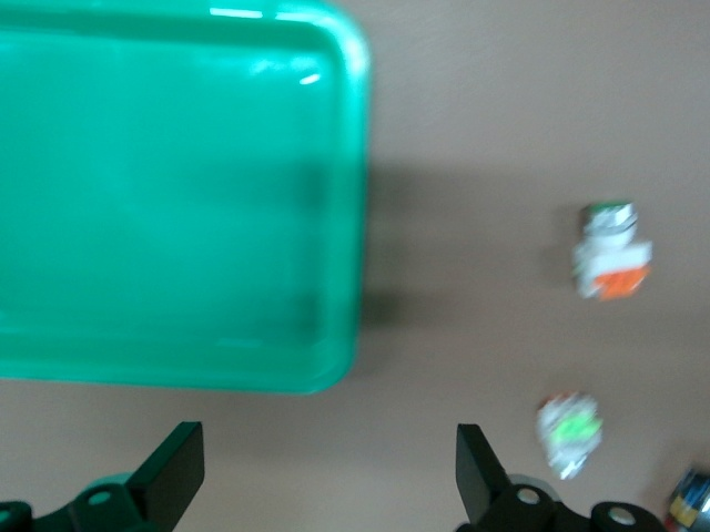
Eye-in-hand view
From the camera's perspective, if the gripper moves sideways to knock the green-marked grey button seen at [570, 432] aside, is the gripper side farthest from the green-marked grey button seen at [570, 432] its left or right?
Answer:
Left.
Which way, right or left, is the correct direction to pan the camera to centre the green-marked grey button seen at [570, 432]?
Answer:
Right.
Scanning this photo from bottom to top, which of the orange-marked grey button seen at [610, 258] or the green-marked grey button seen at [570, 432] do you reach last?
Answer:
The orange-marked grey button.
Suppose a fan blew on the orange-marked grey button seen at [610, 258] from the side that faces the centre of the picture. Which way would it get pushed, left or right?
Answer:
Right.
